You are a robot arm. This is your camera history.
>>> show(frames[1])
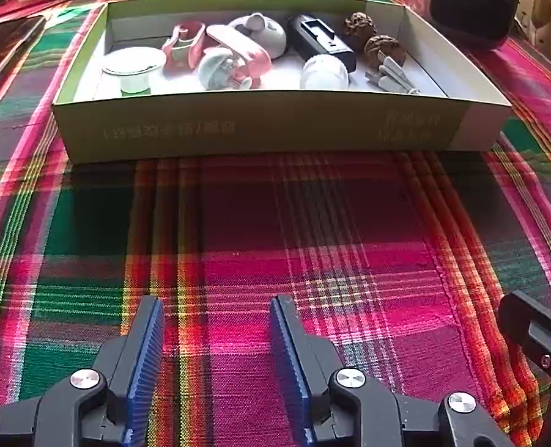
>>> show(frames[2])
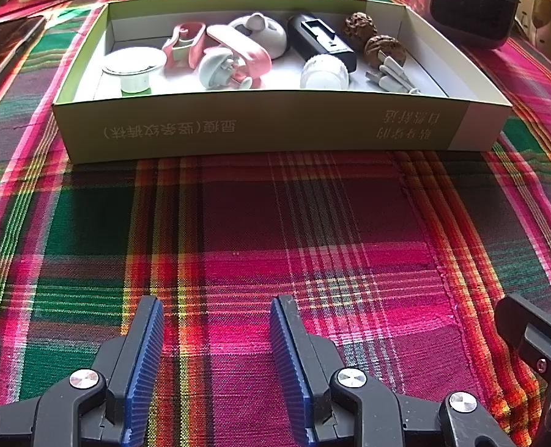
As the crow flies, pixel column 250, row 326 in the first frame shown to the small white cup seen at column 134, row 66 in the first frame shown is 132 mm.
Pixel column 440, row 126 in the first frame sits 183 mm from the camera.
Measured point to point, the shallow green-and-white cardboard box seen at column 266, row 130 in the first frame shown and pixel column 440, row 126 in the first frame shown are 95 mm apart.
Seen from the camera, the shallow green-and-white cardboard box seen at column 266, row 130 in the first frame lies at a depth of 167 mm.
